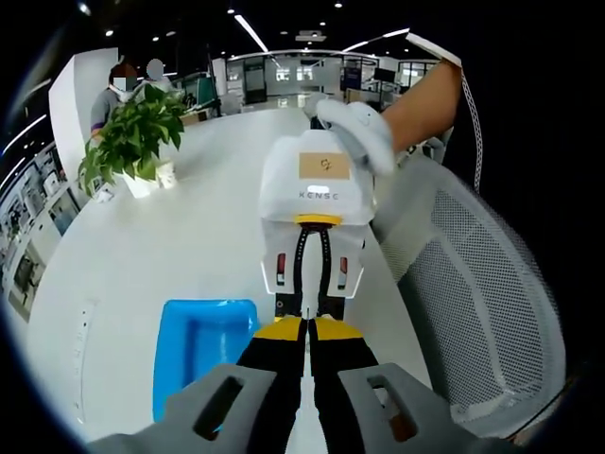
Along the viewing axis, the spot at pixel (391, 219) lies beyond the spot at pixel (288, 241) by 18.0cm.
The 3D distance between the spot at pixel (158, 323) and the spot at pixel (288, 241) comes to 25.1cm.
The spot at pixel (219, 232) has a depth from the camera of 35.8cm.
The distance from the camera to the spot at pixel (187, 78) is 331.6cm.
The camera's distance to the spot at pixel (316, 212) comes out to 10.1cm.
Depth comparison of the spot at pixel (158, 323) and the spot at pixel (219, 76): the farther is the spot at pixel (219, 76).
